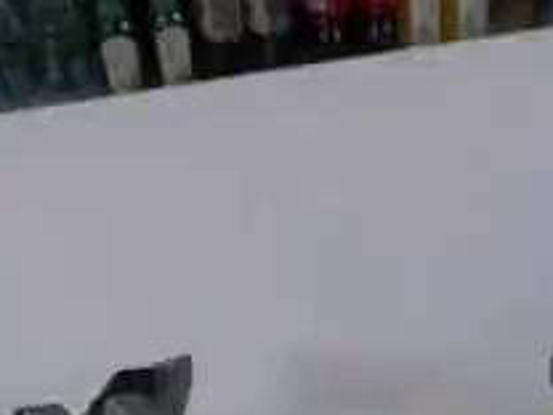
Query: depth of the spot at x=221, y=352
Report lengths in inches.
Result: approximately 11.5 in
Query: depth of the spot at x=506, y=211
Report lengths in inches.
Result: approximately 13.2 in
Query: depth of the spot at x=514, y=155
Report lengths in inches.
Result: approximately 14.3 in
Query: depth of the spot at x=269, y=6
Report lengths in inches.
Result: approximately 47.0 in
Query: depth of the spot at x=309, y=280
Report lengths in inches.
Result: approximately 12.4 in
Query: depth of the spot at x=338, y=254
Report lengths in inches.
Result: approximately 12.8 in
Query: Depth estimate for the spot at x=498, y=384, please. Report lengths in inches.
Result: approximately 10.5 in
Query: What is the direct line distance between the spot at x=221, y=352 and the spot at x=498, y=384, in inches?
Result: approximately 3.5 in
